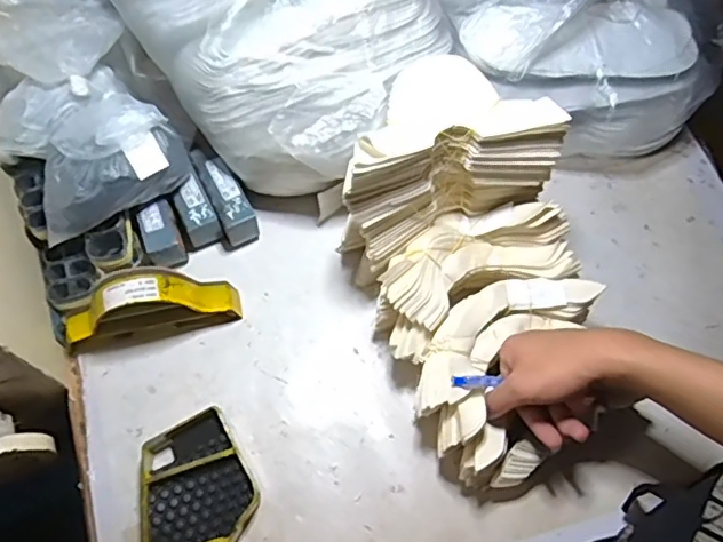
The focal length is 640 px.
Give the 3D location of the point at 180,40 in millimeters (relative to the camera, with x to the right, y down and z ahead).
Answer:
(-162, -206, 574)

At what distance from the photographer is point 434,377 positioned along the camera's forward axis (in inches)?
21.26

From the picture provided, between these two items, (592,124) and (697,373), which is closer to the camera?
(697,373)

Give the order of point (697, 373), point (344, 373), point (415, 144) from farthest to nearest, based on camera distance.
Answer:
1. point (344, 373)
2. point (415, 144)
3. point (697, 373)

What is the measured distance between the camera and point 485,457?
0.53m

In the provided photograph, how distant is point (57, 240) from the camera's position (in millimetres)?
592

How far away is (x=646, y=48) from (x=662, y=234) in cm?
19.7

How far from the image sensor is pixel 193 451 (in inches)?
23.03

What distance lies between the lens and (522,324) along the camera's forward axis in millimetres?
571

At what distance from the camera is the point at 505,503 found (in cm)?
58.3

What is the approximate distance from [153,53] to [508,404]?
446 mm

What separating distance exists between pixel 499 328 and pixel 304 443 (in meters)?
0.21

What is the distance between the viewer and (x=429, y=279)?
56.3 cm

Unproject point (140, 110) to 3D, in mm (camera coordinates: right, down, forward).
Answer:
(-198, -143, 572)

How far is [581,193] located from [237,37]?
0.41 m

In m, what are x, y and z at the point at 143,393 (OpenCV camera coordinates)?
(-0.209, 0.118, 0.615)

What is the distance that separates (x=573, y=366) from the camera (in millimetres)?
488

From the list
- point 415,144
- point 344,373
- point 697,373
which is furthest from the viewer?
point 344,373

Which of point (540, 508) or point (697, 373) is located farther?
point (540, 508)

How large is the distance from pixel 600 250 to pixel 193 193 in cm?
43.2

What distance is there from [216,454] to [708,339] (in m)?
0.50

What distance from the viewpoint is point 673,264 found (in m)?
0.69
